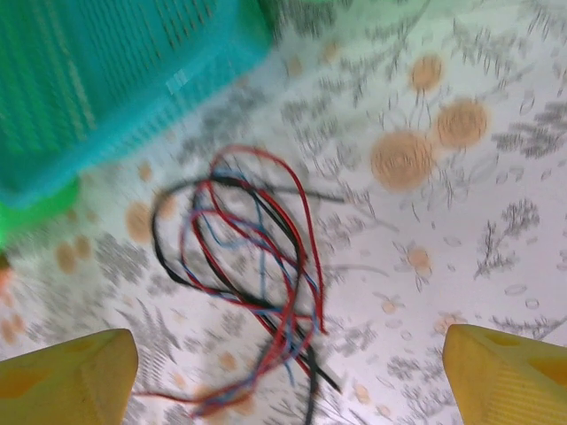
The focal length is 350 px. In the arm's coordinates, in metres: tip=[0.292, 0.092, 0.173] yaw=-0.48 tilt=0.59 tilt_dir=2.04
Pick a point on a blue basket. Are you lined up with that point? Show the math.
Blue basket: at (99, 74)
Where the gripper would land: (401, 241)
Gap right in the picture ≈ -0.291 m
Gap up in the picture ≈ 0.150 m
Picture right, in the arm's axes = (cos(yaw), sin(yaw)) = (cos(-0.48), sin(-0.48)) = (0.887, -0.462)
Picture up, in the arm's axes = (-sin(yaw), cos(yaw)) = (0.462, 0.887)
Move = gap right * picture right + gap up * picture up = -0.291 * (0.887, -0.462) + 0.150 * (0.462, 0.887) = (-0.189, 0.267) m
Goal = tip + move = (0.292, 0.092) + (-0.189, 0.267) = (0.103, 0.359) m
Distance to move = sqrt((-0.189)^2 + 0.267^2) = 0.327 m
Lined up (within 0.02 m)? 0.327 >= 0.02, so no
